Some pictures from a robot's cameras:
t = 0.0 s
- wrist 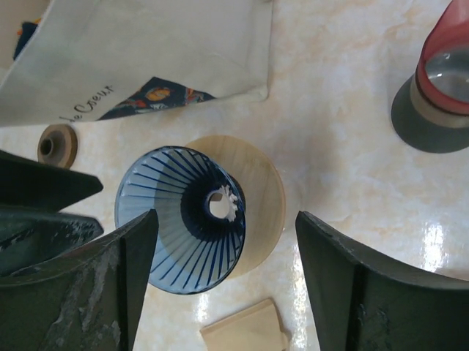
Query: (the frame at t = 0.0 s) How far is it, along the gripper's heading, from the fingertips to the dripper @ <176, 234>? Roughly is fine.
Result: Roughly 0.03 m.
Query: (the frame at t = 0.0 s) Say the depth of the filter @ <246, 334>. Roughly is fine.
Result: It's roughly 0.36 m from the lens.
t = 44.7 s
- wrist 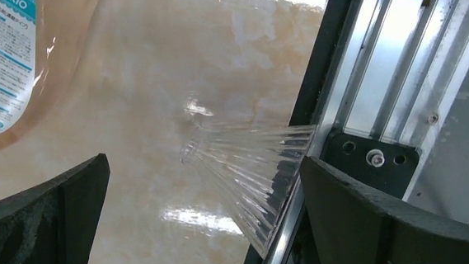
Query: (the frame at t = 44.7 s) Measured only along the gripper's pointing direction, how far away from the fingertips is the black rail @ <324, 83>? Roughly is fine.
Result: Estimated 0.10 m.
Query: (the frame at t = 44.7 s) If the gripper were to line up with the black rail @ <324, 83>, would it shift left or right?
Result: Right!
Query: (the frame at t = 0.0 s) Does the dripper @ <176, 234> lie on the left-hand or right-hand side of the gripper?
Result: Confirmed: left.
